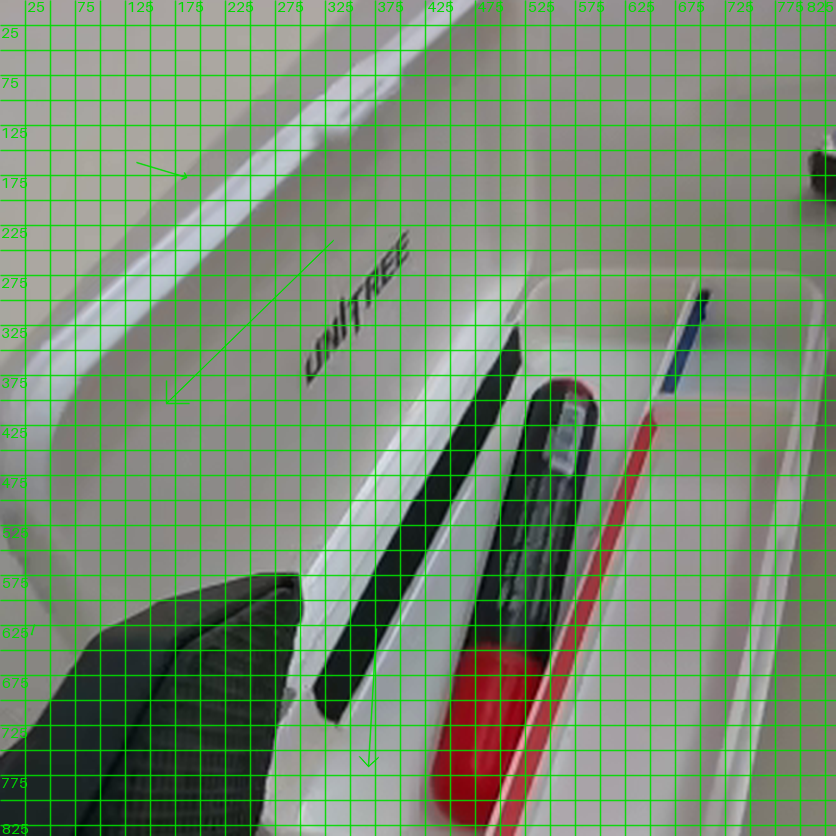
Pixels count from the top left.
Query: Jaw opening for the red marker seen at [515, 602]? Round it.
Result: 2 centimeters
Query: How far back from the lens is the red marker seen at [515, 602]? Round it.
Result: 22 centimeters
